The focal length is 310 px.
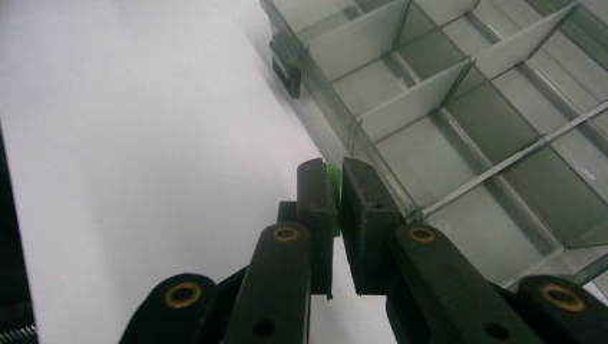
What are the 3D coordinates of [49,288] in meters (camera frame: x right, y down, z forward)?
(-0.135, 0.062, 0.164)

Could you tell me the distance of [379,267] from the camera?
0.075 m

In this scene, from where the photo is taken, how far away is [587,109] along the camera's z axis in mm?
176

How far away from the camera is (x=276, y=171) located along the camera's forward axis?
177mm

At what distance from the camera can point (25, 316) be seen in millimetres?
160

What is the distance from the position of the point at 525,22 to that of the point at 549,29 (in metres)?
0.048

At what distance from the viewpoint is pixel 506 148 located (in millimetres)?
150

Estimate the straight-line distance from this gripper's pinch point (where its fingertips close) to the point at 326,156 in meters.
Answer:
0.068

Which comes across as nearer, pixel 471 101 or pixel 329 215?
pixel 329 215

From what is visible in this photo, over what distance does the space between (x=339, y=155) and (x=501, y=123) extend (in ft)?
0.264

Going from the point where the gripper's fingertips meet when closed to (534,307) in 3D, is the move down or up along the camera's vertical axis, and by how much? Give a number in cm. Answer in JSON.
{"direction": "down", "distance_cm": 1.7}

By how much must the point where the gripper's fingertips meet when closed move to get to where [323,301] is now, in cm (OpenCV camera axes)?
(0.1, 5.7, 4.0)

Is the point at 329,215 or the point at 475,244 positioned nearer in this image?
the point at 329,215

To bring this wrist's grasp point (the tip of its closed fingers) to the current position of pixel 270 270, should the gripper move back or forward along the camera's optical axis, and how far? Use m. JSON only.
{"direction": "back", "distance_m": 0.053}

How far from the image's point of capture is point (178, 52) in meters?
0.211

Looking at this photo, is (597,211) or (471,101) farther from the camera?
(471,101)

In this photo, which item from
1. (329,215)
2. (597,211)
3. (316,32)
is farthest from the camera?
(316,32)

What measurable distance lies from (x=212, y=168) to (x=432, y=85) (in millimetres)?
124

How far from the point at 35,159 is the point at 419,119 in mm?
233

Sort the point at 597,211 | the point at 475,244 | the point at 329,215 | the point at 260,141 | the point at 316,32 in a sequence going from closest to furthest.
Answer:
the point at 329,215, the point at 597,211, the point at 475,244, the point at 260,141, the point at 316,32

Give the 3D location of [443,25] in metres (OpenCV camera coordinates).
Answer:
(0.092, -0.096, 0.202)

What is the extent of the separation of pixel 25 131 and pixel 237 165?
14.3 centimetres

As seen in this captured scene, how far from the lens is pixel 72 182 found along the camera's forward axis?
184 mm

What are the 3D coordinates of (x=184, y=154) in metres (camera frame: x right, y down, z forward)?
(-0.071, -0.010, 0.185)

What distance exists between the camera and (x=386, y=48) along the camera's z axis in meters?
0.191

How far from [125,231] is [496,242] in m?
0.196

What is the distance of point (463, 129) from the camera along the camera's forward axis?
174mm
